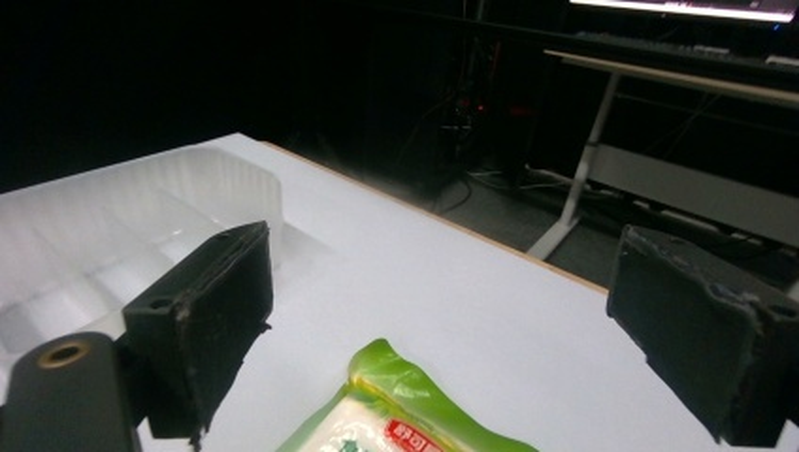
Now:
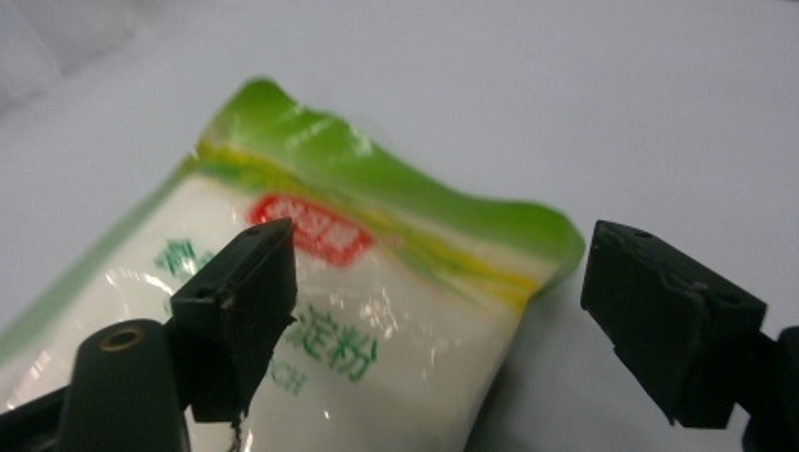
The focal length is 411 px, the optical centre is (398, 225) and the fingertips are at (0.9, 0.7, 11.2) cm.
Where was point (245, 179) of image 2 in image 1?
[378, 407]
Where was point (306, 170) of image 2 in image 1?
[406, 403]
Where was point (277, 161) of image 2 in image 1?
[391, 394]
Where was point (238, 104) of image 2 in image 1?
[367, 351]
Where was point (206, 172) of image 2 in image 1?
[356, 398]
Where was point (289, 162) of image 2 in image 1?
[397, 396]
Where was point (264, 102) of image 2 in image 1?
[380, 351]
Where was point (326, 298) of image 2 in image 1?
out of view
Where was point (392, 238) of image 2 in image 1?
out of view
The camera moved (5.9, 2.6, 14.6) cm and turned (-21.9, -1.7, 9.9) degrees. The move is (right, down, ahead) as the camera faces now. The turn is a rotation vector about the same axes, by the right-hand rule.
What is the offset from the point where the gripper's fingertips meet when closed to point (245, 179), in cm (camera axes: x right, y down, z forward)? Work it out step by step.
In image 1: (378, 407)
Lens distortion: small
Without the rotation = (378, 407) rotated by (21.9, 1.7, -9.9) degrees = (407, 240)
Shift in x = 407 - 245 = 162 px
Pixels from centre = 407 - 398 = 9 px
Depth = (focal length · move right - pixels from centre · move ahead) / shift = (411 · 5.9 - 9 · 14.6) / 162 = (2424.9 - 131.4) / 162 = 2293.5 / 162 = 14.2 cm
Right of the camera = (x - centre x) · depth / focal length = (245 - 398) · 14.2 / 411 = -5.3 cm
Down from the camera = (y - centre y) · depth / focal length = (179 - 225) · 14.2 / 411 = -1.6 cm
Offset = (right, down, depth) - fingertips = (-5.3, -1.6, 14.2) - (0.9, 0.7, 11.2) = (-6.2, -2.3, 3.0) cm
Between the fingers? no
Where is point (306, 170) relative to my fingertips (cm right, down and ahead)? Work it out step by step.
In image 1: (406, 403)
Lens distortion: small
Without the rotation = (406, 403) rotated by (21.9, 1.7, -9.9) degrees = (432, 232)
Shift in x = 432 - 306 = 126 px
Pixels from centre = 432 - 398 = 34 px
Depth = (focal length · move right - pixels from centre · move ahead) / shift = (411 · 5.9 - 34 · 14.6) / 126 = (2424.9 - 496.4) / 126 = 1928.5 / 126 = 15.3 cm
Right of the camera = (x - centre x) · depth / focal length = (306 - 398) · 15.3 / 411 = -3.4 cm
Down from the camera = (y - centre y) · depth / focal length = (170 - 225) · 15.3 / 411 = -2.0 cm
Offset = (right, down, depth) - fingertips = (-3.4, -2.0, 15.3) - (0.9, 0.7, 11.2) = (-4.3, -2.7, 4.1) cm
Between the fingers? no
